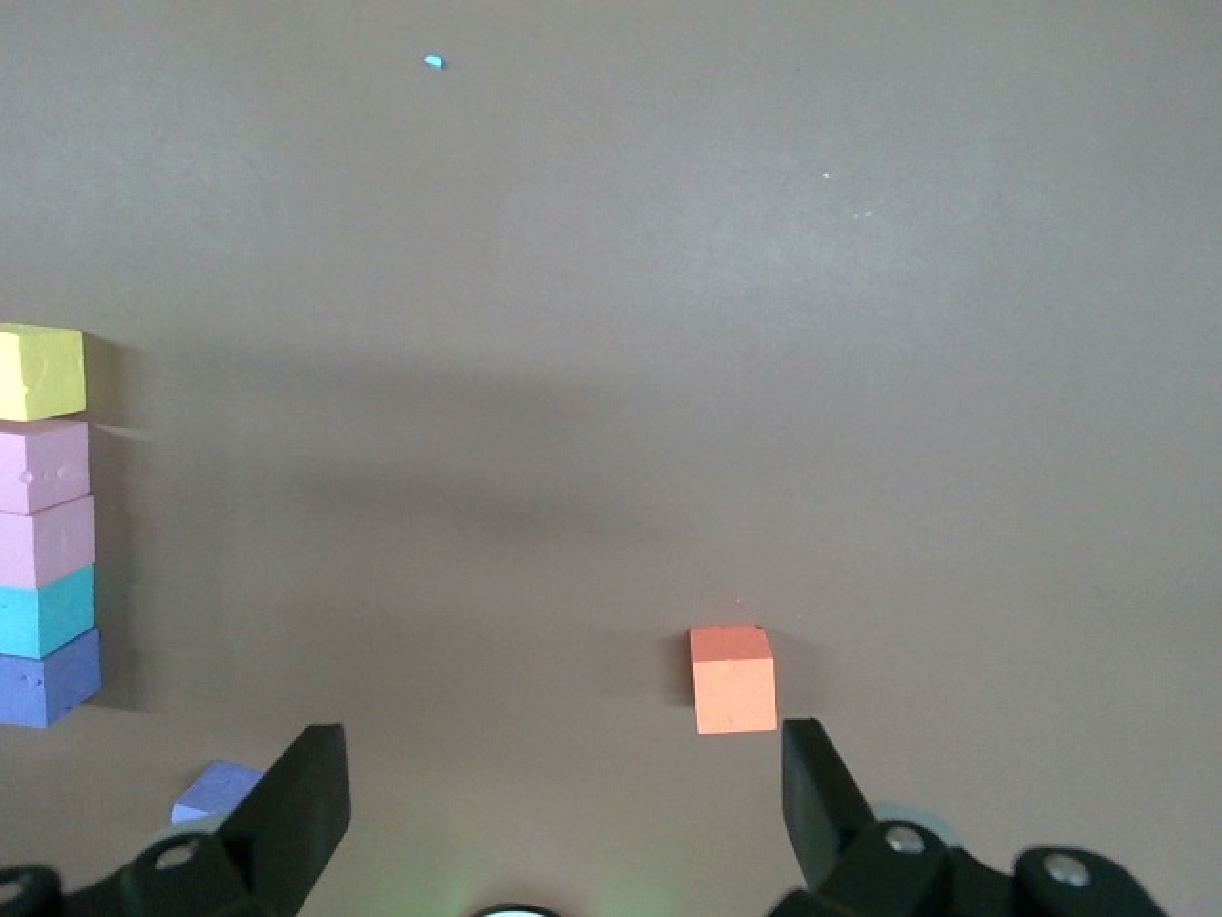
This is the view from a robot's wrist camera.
**Question:** Slicing the image top to bottom at a point between the orange cube at (732, 658) and the yellow block at (41, 358), would the yellow block at (41, 358) be in the right or left half?
**Answer:** left

**Question:** If this photo were turned upside down, would the lilac cube at (41, 688) show up to the right or left of the orange cube at (732, 658)?
**Answer:** right

**Question:** If every pixel's y were replaced by height minus y, which side would the lilac cube at (41, 688) land on, left or right?
**Answer:** left

**Question:** If the photo were rotated 360 degrees, which side would the pink block at (44, 545) end up on, right or left?
**Answer:** left

